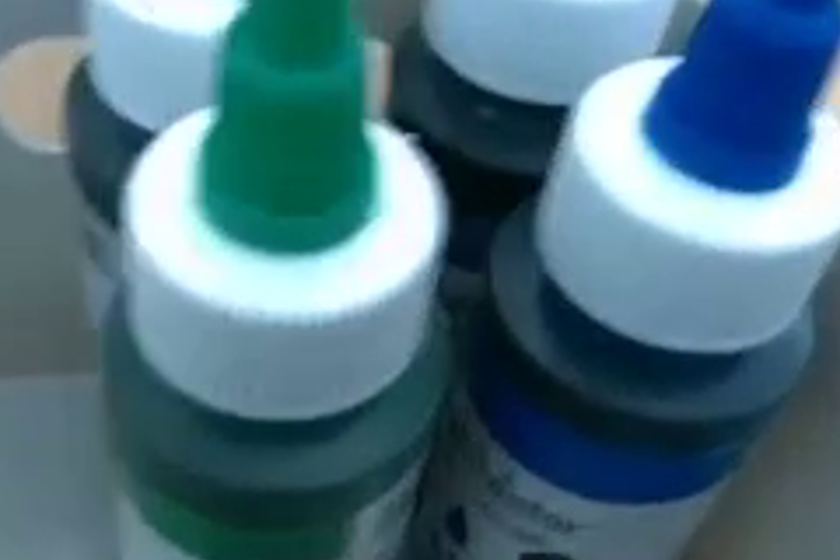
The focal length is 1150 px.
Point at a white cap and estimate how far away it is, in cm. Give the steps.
Position in the image: (684, 260)
Endpoints: (555, 167), (827, 260)
Size in pixels = sqrt((827 - 555)^2 + (260 - 167)^2) = 287 px
Actual size ≈ 2.6 cm
Depth = focal length * actual size / size in pixels = 1150 * 2.6 / 287 = 10.4 cm
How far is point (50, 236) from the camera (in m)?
0.18
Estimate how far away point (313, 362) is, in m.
0.10
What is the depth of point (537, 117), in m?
0.13
